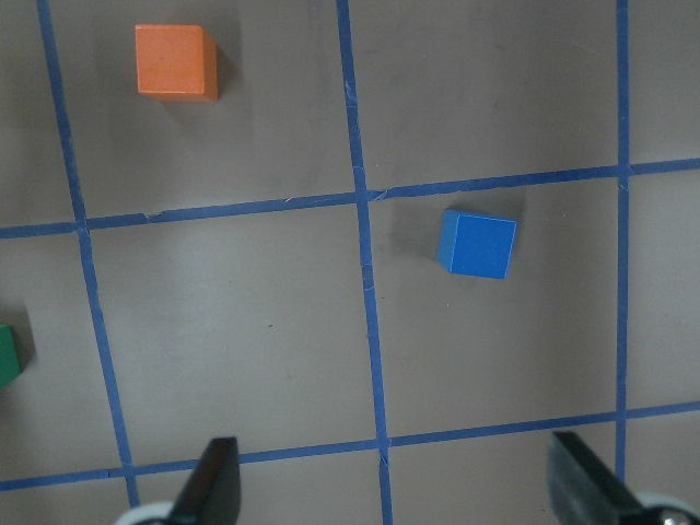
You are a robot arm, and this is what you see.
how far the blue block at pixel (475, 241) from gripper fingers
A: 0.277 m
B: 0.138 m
A
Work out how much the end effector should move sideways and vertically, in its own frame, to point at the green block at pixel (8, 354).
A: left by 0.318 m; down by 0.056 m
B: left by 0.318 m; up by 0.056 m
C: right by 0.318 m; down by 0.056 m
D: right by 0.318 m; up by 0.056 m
A
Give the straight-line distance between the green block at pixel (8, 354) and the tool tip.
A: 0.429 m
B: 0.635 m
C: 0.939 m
A
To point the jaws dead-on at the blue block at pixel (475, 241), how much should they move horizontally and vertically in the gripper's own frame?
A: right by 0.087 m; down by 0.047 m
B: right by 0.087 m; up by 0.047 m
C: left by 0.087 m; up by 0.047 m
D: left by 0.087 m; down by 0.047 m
B
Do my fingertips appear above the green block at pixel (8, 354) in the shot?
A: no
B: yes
A
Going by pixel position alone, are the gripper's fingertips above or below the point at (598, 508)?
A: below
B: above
B
